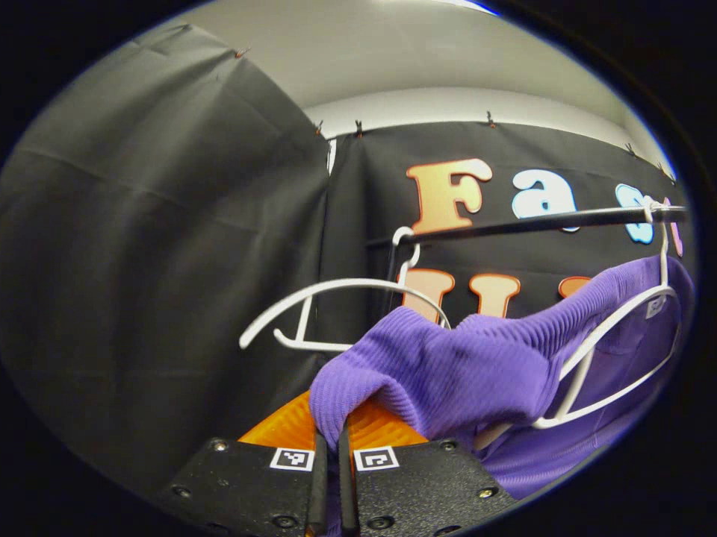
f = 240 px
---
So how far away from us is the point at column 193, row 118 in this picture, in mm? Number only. 346
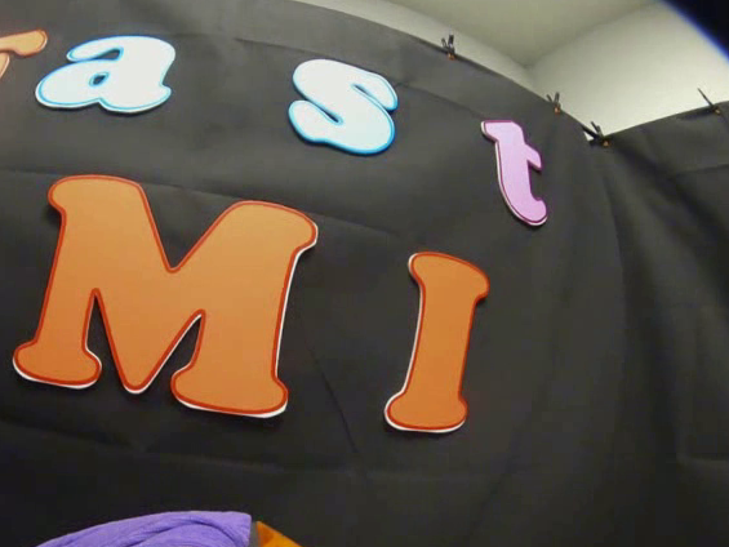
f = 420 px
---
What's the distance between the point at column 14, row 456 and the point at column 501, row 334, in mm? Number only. 820
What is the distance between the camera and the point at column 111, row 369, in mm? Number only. 441
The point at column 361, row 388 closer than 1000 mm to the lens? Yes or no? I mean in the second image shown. Yes.
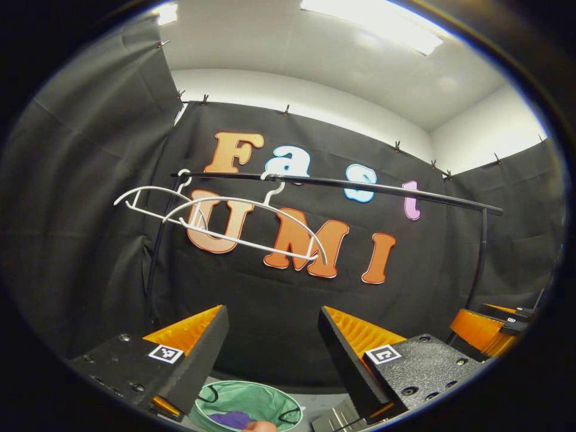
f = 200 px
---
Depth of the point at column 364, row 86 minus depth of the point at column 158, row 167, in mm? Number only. 961
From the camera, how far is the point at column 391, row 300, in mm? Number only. 880
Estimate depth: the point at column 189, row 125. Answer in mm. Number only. 989
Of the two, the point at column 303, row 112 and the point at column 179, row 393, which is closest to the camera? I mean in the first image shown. point at column 179, row 393
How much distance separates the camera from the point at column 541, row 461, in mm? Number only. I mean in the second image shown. 725
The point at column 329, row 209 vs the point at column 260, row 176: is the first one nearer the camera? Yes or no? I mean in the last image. No.
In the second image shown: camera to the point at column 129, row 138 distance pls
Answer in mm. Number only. 533
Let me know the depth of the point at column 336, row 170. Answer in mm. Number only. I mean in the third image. 1002
